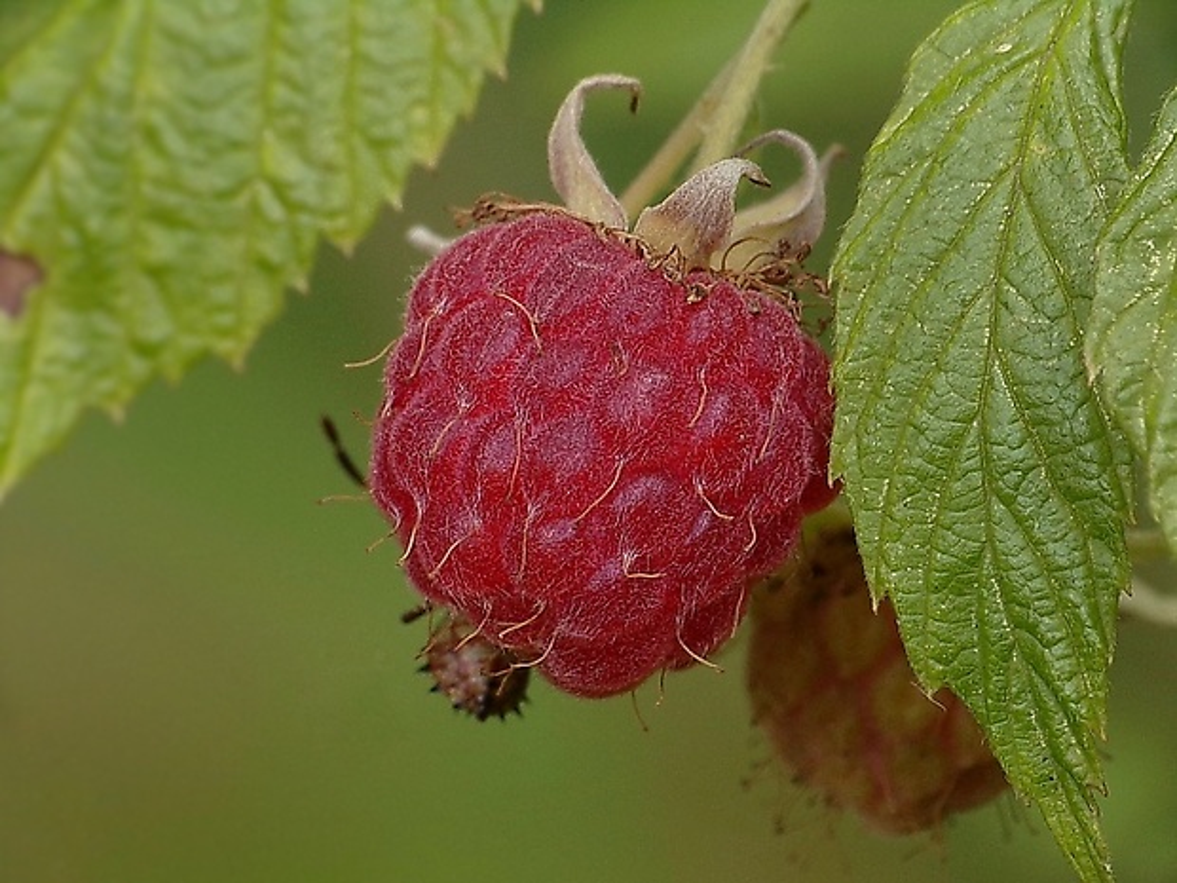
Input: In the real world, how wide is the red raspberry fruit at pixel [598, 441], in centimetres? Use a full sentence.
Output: The real width of the red raspberry fruit at pixel [598, 441] is roughly 1.5 centimetres.
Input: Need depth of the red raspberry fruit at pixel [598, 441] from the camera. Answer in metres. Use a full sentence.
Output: From the lens, the red raspberry fruit at pixel [598, 441] is about 0.082 metres away.
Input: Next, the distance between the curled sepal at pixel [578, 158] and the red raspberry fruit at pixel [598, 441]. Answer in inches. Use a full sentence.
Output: The real-world distance between the curled sepal at pixel [578, 158] and the red raspberry fruit at pixel [598, 441] is approximately 0.5 inches.
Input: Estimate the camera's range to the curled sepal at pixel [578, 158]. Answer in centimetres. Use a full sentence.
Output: From the viewpoint of this photo, the curled sepal at pixel [578, 158] is 8.8 centimetres away.
